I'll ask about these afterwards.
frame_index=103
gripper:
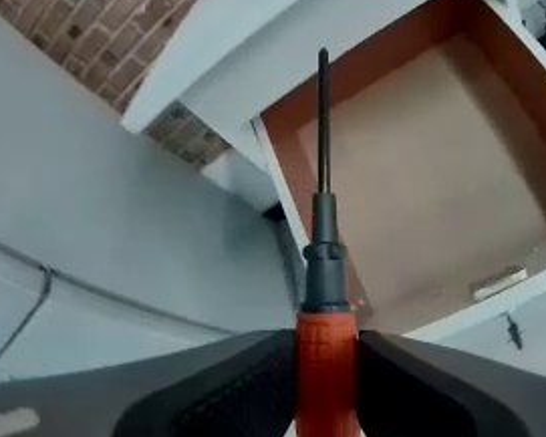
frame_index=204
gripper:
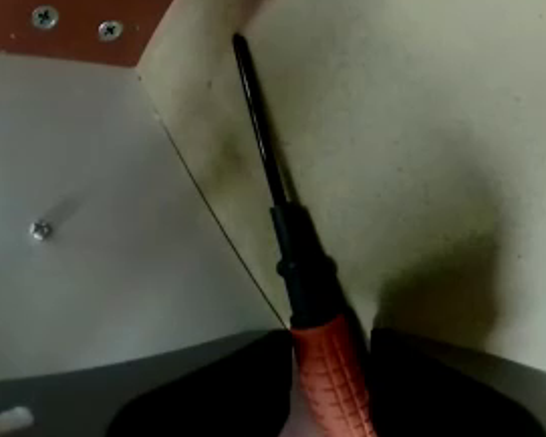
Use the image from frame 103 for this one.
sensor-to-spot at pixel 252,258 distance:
93.1 cm
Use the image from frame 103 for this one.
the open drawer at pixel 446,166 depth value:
32.4 cm
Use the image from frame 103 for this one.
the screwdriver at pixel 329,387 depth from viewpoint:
10.0 cm
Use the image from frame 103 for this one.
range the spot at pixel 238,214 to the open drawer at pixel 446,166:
76.0 cm
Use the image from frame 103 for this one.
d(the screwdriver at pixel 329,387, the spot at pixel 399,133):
33.8 cm
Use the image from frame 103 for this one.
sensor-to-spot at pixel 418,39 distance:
32.0 cm
